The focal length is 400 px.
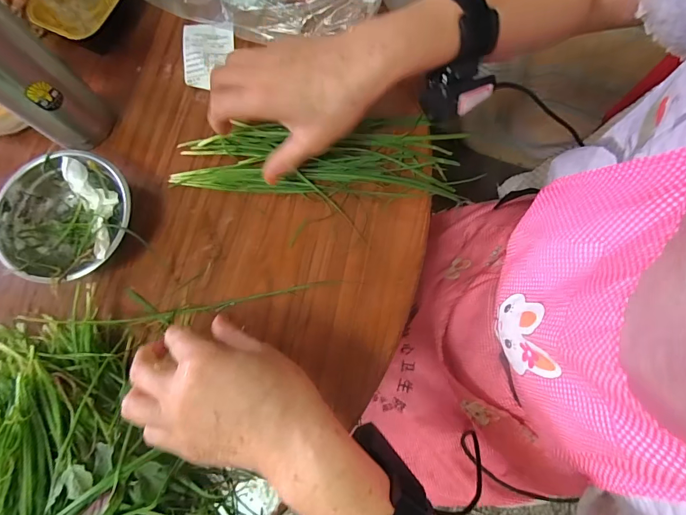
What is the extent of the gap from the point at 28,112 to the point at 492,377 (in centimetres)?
52.6

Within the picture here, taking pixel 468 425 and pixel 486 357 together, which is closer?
pixel 486 357

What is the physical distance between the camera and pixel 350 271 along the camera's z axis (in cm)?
38.2

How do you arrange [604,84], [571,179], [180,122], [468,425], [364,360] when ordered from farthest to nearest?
[604,84] > [468,425] > [180,122] > [364,360] > [571,179]

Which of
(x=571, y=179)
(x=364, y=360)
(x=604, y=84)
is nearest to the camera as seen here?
(x=571, y=179)

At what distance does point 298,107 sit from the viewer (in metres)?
0.313

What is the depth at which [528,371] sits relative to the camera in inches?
12.04

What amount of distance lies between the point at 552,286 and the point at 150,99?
0.442 metres

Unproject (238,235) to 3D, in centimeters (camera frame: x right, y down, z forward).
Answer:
(-10.5, -2.2, 40.0)

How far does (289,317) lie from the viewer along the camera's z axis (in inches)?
14.73

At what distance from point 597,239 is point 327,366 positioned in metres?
0.234

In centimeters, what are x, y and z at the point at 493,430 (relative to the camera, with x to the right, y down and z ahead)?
(18.5, 21.3, 48.1)

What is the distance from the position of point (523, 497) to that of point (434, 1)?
0.578 m

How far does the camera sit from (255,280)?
38.7 centimetres

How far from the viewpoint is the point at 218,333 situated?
30.8 cm

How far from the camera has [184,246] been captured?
399 millimetres

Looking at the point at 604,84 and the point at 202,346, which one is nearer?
the point at 202,346

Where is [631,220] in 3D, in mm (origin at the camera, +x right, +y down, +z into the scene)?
(175, -22, 235)

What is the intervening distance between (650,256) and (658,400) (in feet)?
0.282

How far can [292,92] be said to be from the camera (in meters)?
0.309

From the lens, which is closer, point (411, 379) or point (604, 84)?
point (411, 379)

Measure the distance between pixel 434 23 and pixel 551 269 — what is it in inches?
8.08

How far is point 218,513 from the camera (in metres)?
0.335
